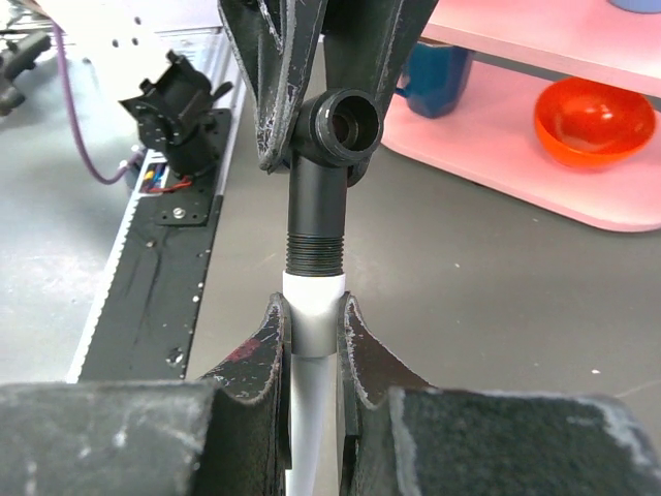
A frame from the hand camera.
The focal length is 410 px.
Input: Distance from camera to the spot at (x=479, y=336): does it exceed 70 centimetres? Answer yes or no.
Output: No
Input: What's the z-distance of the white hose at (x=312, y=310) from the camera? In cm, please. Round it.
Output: 14
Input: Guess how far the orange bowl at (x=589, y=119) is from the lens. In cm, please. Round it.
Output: 43
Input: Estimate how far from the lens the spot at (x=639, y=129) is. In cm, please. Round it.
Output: 40
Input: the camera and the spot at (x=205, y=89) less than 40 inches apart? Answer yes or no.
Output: Yes
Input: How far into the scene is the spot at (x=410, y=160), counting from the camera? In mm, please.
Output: 516
